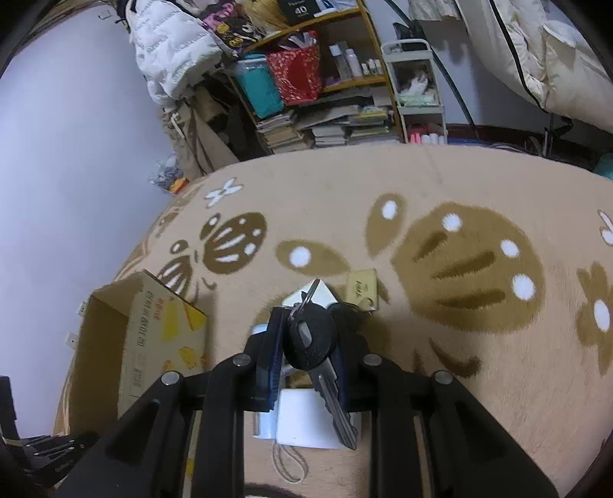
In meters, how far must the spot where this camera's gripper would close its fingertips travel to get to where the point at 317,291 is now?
0.09

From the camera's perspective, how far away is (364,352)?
8.4cm

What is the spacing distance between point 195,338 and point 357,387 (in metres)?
0.22

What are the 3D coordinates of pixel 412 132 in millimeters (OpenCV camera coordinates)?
(476, -545, 876)

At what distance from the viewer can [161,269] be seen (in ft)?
1.19

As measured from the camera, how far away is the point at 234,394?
6.0 centimetres

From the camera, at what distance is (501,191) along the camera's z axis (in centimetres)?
21.2

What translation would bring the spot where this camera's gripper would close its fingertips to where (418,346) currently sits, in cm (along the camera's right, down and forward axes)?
(9.1, 3.9, 3.8)

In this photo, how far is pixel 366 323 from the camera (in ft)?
0.65

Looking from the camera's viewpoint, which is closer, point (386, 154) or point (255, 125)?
point (386, 154)

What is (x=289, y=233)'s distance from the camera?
299mm

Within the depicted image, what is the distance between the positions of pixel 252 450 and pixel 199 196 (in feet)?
1.69

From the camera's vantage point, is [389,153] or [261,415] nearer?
[261,415]

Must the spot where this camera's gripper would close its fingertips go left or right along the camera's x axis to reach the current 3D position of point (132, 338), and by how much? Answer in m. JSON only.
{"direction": "left", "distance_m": 0.144}

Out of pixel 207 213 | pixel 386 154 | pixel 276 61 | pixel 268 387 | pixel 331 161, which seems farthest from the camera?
pixel 276 61

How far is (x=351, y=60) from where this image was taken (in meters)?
0.74

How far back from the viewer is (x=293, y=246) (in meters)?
0.28

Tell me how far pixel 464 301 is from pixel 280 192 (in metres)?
0.30

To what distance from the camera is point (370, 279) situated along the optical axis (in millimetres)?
219

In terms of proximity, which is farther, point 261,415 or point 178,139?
point 178,139

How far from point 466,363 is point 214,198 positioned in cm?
48.7

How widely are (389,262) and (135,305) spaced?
24.2 centimetres

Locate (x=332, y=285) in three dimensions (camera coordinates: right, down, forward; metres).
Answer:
(0.027, 0.031, 0.234)

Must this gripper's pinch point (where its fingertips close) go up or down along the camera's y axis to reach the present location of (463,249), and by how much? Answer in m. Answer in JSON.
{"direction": "up", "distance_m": 0.041}

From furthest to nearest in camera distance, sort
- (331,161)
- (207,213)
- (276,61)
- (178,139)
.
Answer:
(178,139)
(276,61)
(207,213)
(331,161)

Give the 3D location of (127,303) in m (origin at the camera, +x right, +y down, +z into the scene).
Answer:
(-0.228, 0.063, 0.236)

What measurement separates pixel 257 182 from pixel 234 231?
12.8cm
